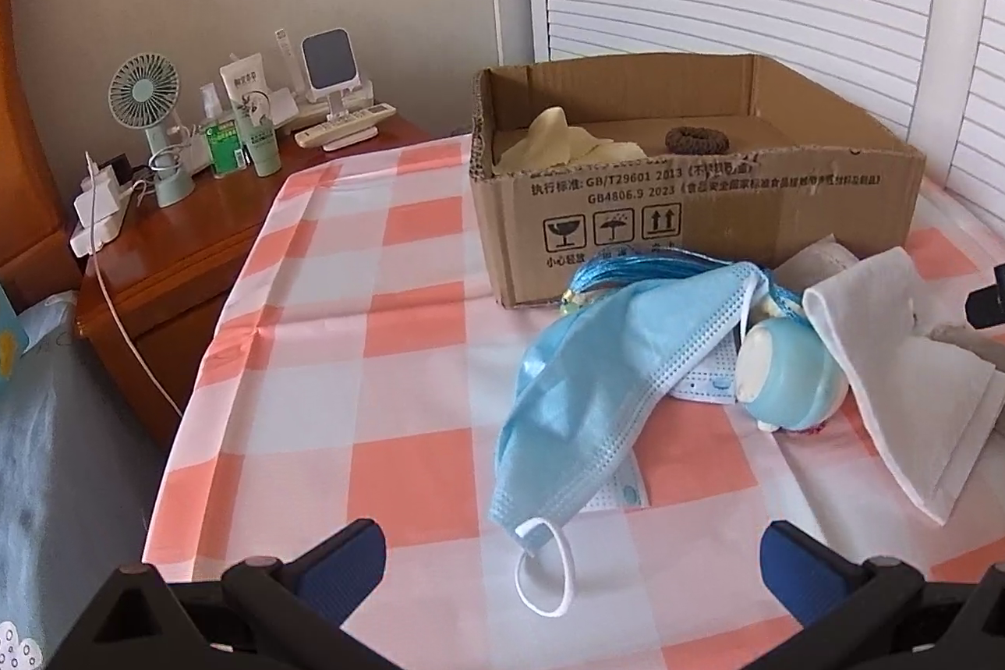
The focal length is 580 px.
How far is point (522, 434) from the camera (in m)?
0.213
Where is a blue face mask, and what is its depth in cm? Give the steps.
Position in the image: (594, 375)
Edges: (522, 361), (638, 434)
Span in the image = √((638 − 522)² + (434 − 361)²) = 137 px
Real span ≈ 5.4 cm
Depth = focal length × real span / span in the image = 580 × 5.4 / 137 = 22.9 cm
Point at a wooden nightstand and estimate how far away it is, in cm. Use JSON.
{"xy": [174, 263], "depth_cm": 48.7}
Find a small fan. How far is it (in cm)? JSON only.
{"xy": [143, 90], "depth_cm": 51.0}
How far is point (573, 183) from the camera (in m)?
0.255
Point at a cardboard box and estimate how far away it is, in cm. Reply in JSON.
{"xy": [811, 168], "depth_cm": 26.5}
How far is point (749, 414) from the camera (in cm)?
24.6
